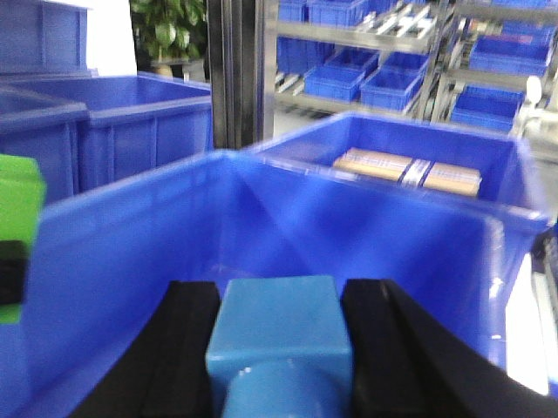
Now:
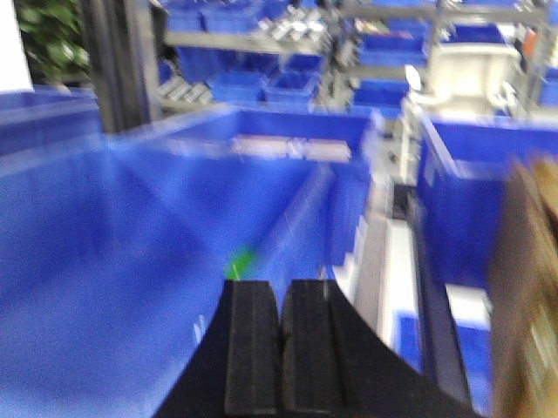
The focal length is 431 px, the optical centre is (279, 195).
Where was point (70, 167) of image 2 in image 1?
[191, 180]
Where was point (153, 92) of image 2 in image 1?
[268, 93]
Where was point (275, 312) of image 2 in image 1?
on the gripper
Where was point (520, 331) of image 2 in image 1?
out of view
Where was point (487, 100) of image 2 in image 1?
out of view
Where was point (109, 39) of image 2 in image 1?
[232, 33]
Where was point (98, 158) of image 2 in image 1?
[218, 169]
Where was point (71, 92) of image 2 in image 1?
[181, 82]
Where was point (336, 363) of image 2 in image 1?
on the gripper
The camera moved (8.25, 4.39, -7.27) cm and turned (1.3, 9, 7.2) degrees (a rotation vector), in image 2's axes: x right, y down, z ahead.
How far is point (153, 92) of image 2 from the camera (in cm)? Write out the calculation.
Same point in image 1: (268, 93)
Lens distortion: small
Corrected for the turn = (268, 93) rotated by (-1.3, -9, -7.2) degrees = (187, 108)
Parallax in x = 187 - 153 = 34 px
Pixels from centre = 187 - 279 = -92 px
Depth = (focal length * move right - pixels from centre * move ahead) / parallax = (431 * 8.25 - (-92) * (-7.27)) / 34 = (3555.75 - 668.84) / 34 = 2886.91 / 34 = 84.9 cm
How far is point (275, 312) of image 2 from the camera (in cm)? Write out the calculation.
Same point in image 1: it moves with the camera, so can't triangulate
Estimated depth ~ 10.6 cm
